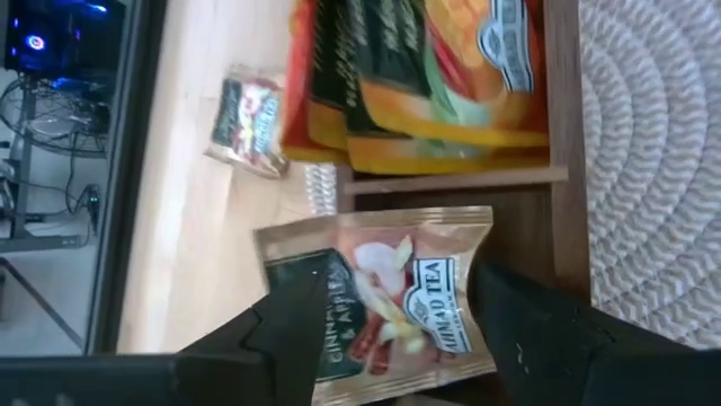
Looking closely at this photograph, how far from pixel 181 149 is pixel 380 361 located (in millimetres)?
239

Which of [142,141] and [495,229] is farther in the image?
[142,141]

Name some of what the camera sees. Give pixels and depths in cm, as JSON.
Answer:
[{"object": "wooden tray", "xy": [530, 197], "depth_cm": 9.7}, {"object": "orange sachets", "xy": [423, 84], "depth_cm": 10.3}]

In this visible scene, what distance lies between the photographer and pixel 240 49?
0.797 ft

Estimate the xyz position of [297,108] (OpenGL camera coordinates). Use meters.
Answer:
(-0.019, 0.028, -0.103)

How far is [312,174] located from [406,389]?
13.3 cm

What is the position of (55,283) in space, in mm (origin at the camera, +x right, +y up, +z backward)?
(-1906, -478, -2235)

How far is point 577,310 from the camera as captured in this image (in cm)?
7.0

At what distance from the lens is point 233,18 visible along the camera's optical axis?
247 mm

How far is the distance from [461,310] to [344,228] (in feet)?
0.127

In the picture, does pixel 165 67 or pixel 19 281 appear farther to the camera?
pixel 19 281

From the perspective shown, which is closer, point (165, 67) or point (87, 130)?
point (165, 67)

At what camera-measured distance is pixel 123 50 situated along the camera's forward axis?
0.949 ft

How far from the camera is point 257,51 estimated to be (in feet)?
0.769

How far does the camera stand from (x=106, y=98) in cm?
153.2

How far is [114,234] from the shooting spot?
30.1 centimetres

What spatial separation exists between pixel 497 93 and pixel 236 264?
0.650 ft

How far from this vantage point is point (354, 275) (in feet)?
0.338
